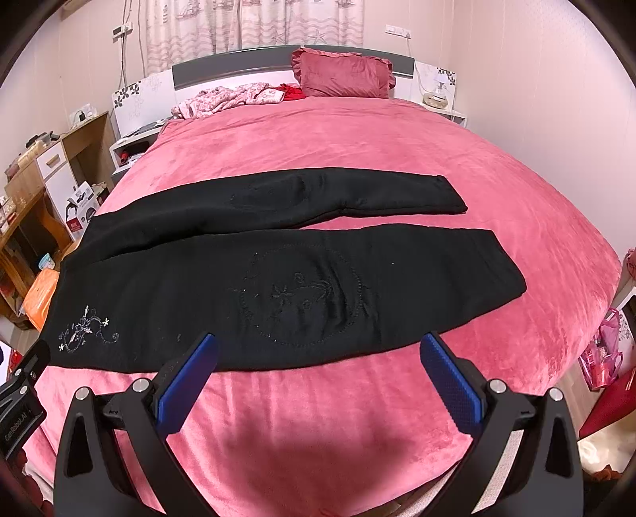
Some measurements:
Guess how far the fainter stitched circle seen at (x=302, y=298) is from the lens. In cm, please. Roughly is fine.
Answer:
roughly 27 cm
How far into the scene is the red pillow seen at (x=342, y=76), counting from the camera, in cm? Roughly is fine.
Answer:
roughly 124 cm
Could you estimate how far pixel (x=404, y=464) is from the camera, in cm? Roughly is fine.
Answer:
roughly 16 cm
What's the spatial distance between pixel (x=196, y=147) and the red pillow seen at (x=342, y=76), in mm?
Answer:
roughly 1202 mm
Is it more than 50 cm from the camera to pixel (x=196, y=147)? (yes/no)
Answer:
yes
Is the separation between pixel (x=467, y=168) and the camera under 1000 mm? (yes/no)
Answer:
yes
